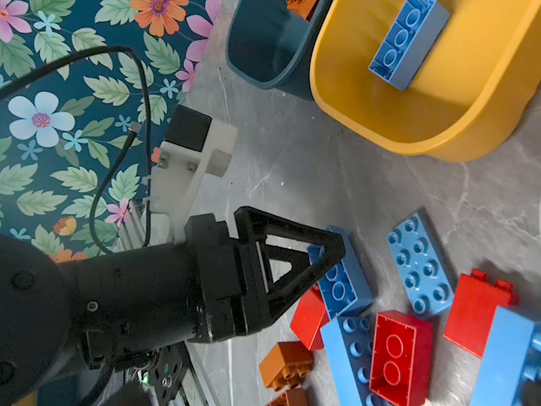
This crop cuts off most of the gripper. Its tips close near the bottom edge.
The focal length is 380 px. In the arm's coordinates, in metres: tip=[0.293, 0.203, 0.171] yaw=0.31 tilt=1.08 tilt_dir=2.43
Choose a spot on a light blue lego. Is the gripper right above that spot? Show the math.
Light blue lego: pixel (523, 339)
Spot straight below the gripper: (537, 378)
Gap right in the image ≈ 0.006 m (as if seen from straight overhead; perspective puts the point's pixel left of the landing spot)
Gap up in the image ≈ 0.017 m
Image right, in the arm's axes = (cos(yaw), sin(yaw)) = (cos(0.31), sin(0.31)) = (0.952, 0.305)
Image up, in the arm's axes = (-sin(yaw), cos(yaw)) = (-0.305, 0.952)
Move = gap right · image right + gap up · image up = 0.006 · (0.952, 0.305) + 0.017 · (-0.305, 0.952) = (0.001, 0.018) m
New position = tip + move = (0.293, 0.203) + (0.001, 0.018) = (0.294, 0.221) m
Length of the move = √(0.001² + 0.018²) = 0.018 m
Lined up (within 0.02 m)? 0.018 < 0.02, so yes
